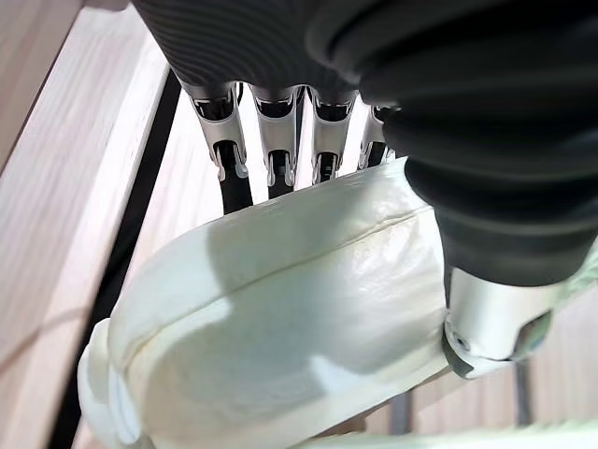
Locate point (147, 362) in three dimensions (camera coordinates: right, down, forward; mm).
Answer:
(-50, 38, 94)

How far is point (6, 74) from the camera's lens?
0.484ft

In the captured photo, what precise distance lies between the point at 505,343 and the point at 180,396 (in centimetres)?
9.8

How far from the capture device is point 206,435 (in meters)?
0.086

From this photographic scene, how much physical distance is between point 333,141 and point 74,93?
154 millimetres

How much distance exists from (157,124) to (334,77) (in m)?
0.142

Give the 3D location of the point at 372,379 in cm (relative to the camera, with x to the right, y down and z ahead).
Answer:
(2.0, 4.2, 9.1)

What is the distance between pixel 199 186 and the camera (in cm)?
16.9

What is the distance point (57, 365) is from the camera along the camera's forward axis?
0.450 ft

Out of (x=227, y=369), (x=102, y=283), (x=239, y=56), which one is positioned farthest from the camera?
(x=102, y=283)

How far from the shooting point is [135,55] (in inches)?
7.22

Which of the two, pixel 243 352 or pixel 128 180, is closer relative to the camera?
pixel 243 352

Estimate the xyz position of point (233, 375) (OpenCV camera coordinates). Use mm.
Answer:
(-23, 42, 92)

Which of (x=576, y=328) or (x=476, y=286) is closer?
(x=476, y=286)

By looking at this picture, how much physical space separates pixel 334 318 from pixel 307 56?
7.4 cm

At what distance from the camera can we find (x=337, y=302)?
99mm

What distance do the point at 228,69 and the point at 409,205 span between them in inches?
2.73

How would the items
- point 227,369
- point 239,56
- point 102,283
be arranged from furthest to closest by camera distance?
point 102,283
point 227,369
point 239,56

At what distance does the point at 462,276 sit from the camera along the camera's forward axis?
0.075 metres

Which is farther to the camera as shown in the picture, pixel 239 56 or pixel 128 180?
pixel 128 180

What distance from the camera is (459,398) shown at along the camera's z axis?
0.508 feet

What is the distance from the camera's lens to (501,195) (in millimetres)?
49

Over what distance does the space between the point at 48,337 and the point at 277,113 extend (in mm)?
149
